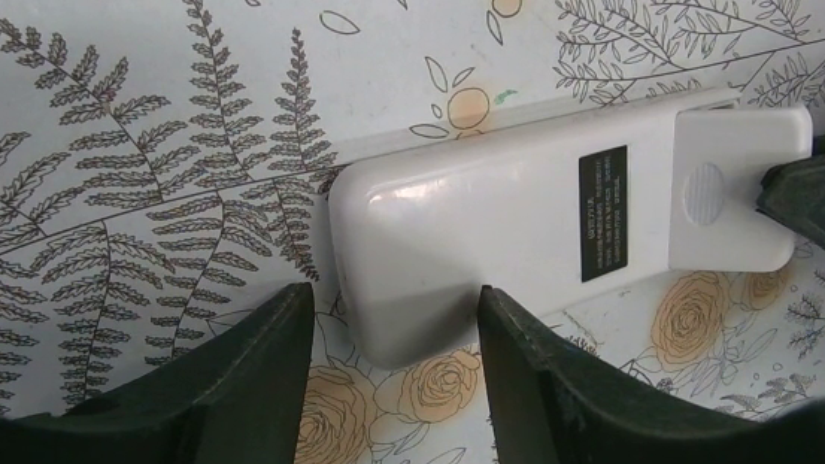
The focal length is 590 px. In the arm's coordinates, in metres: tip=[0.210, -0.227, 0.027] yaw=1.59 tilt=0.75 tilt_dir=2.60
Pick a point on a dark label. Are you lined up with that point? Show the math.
Dark label: at (601, 172)
Going straight down, the gripper lands at: (394, 299)
Offset right in the image ≈ 0.058 m
Offset up in the image ≈ 0.031 m
Image right, in the arm's axes = (cos(yaw), sin(yaw)) = (cos(1.59), sin(1.59)) = (-0.019, 1.000)
Image up, in the arm's axes = (-sin(yaw), cos(yaw)) = (-1.000, -0.019)
Move = offset right × image right + offset up × image up = 0.058 × (-0.019, 1.000) + 0.031 × (-1.000, -0.019) = (-0.032, 0.057) m
New position = tip + move = (0.210, -0.227) + (-0.032, 0.057) = (0.178, -0.170) m
Length of the move = √((-0.032)² + 0.057²) = 0.065 m
Lined up (within 0.02 m)? 0.065 ≥ 0.02, so no
